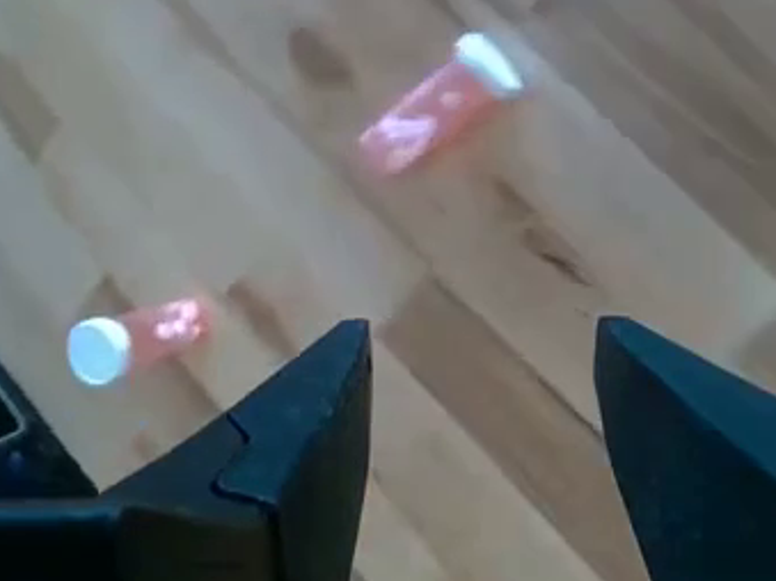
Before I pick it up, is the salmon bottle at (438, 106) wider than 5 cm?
No.
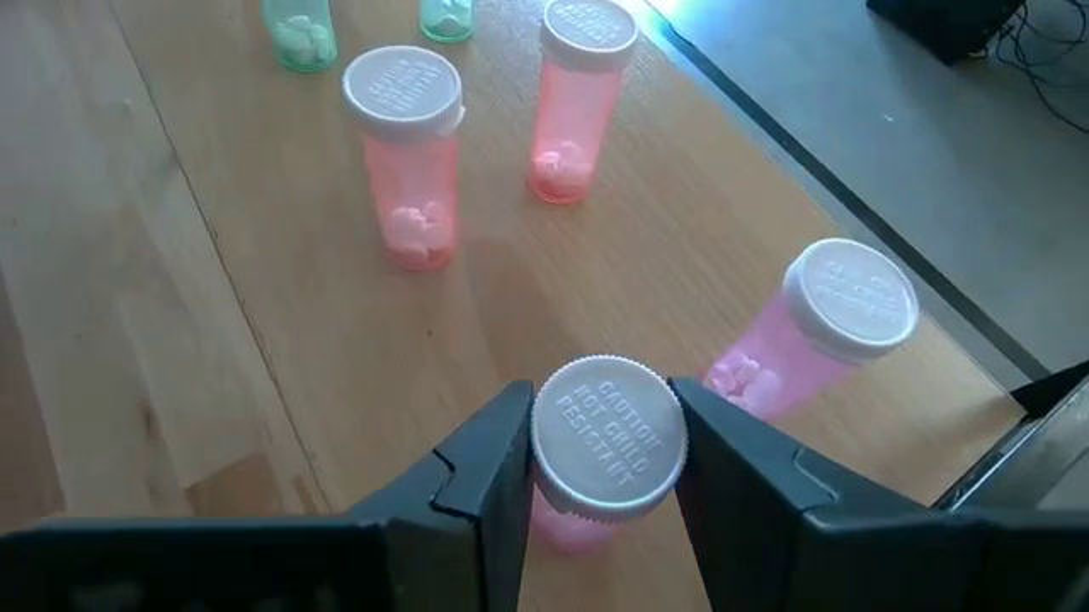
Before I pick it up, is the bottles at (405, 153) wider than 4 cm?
No.
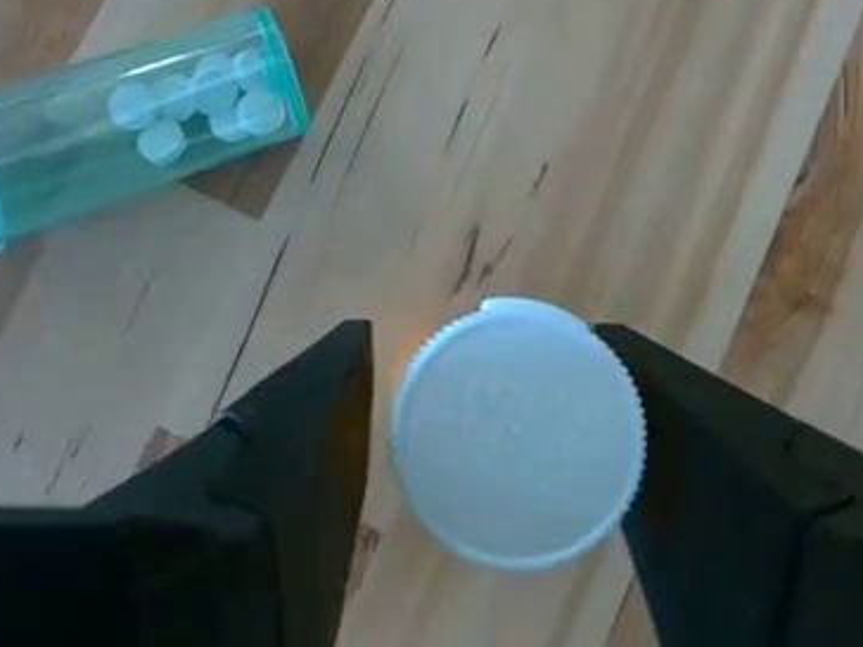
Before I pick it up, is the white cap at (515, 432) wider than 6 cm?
No.
